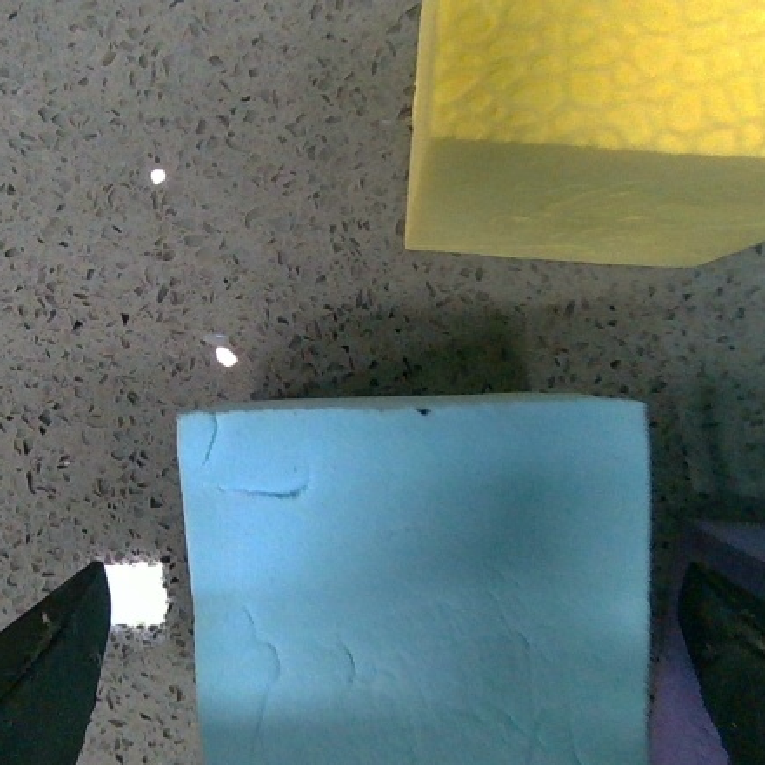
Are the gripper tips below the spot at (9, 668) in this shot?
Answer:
No.
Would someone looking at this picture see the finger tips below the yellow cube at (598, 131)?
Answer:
Yes.
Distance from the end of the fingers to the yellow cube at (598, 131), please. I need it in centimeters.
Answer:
The fingertips are 6.4 cm from the yellow cube at (598, 131).
